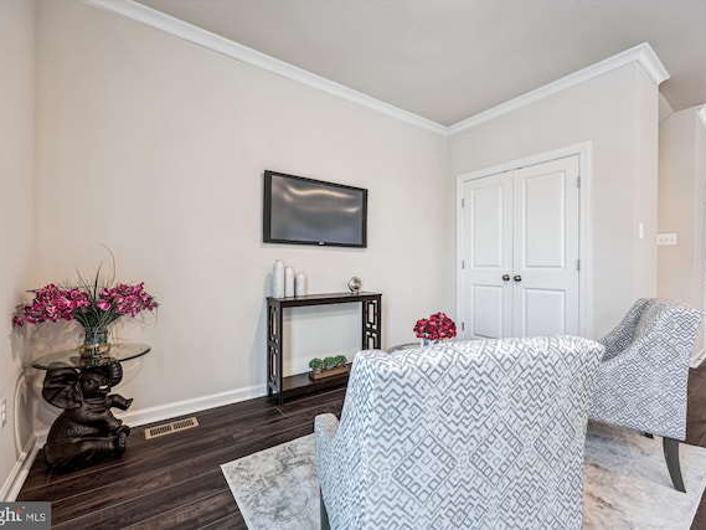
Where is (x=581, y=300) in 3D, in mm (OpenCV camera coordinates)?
(1932, 304, 2881)

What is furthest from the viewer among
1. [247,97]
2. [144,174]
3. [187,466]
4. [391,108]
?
[391,108]

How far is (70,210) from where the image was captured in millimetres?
2078

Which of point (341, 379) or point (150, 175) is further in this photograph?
point (341, 379)

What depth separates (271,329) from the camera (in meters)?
2.75

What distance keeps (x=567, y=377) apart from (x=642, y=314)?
1.57 meters

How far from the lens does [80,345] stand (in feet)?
6.83

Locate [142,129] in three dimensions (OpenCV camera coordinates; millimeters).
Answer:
(-1362, -875, 2285)

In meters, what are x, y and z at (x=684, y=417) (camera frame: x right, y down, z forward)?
(1.51, 0.70, 1.54)

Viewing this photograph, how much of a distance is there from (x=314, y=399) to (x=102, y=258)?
1708 mm

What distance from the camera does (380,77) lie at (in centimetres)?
304

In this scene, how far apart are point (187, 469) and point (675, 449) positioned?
2.34 m

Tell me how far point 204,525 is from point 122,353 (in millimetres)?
1036

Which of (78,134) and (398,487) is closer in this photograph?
(398,487)

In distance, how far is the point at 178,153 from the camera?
240cm

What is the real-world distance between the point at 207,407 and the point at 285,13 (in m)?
2.73

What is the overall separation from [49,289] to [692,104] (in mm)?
5482

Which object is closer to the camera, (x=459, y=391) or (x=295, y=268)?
(x=459, y=391)

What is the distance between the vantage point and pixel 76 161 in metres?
2.09

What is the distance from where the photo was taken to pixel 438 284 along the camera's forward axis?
13.2 feet

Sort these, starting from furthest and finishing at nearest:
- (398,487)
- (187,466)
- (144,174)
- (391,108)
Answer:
(391,108), (144,174), (187,466), (398,487)

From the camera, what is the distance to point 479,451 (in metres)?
0.86

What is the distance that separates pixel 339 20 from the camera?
2328 millimetres
